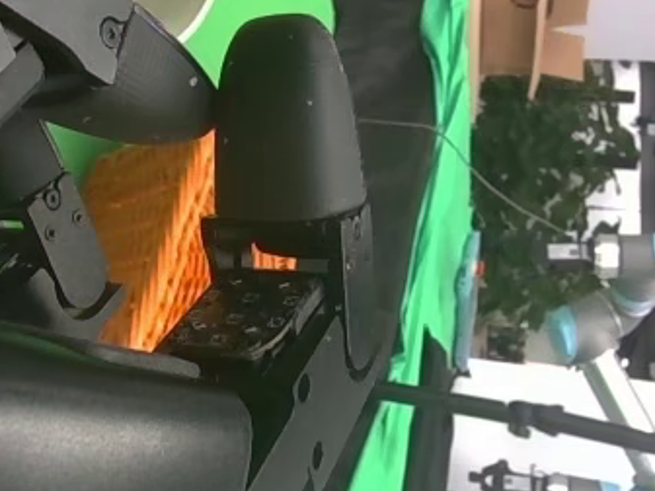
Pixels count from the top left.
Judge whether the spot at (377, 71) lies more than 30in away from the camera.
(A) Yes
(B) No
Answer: (A) Yes
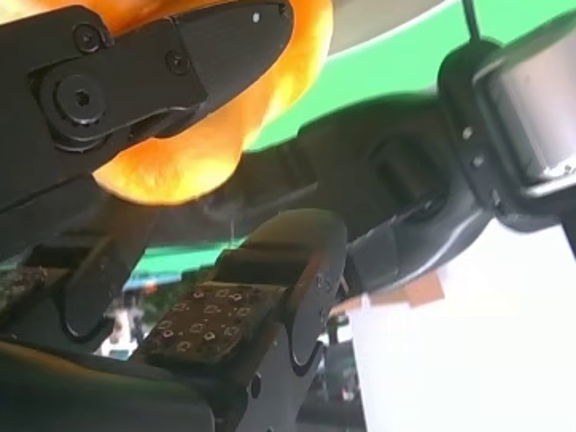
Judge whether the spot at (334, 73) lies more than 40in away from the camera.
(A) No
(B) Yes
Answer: (A) No
